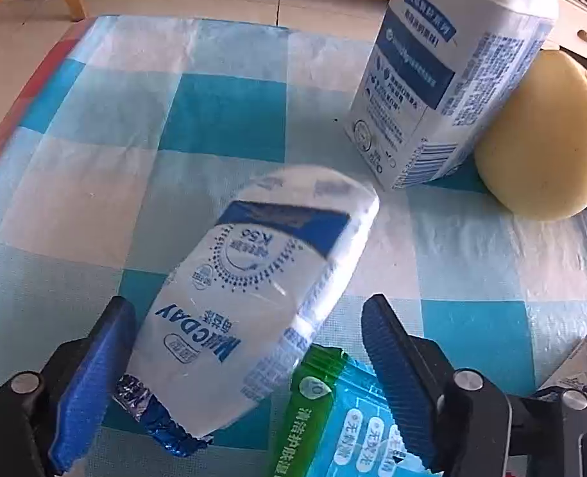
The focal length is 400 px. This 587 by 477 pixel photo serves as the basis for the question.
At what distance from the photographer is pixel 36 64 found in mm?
782

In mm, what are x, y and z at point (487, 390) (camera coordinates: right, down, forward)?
(42, 33, 74)

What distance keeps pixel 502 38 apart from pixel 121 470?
0.572 ft

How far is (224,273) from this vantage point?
11.5 cm

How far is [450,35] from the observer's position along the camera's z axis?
0.339 feet

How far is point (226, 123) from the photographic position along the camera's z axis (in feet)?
0.562

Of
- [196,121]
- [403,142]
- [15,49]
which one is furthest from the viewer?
[15,49]

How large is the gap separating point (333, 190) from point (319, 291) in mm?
37

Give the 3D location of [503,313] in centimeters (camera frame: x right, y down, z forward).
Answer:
(8.9, 3.3, 14.8)

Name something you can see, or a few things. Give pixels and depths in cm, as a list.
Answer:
- checked tablecloth (199,124): 16.8 cm
- white milk pouch (256,310): 10.8 cm

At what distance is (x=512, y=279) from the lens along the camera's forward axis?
0.157 metres

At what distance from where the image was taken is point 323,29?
38.68 inches

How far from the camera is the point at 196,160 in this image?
15.8 centimetres

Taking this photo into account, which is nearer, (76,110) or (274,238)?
(274,238)

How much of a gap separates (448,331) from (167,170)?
5.02 inches

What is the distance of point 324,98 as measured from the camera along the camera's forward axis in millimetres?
190

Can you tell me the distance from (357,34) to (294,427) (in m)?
1.108
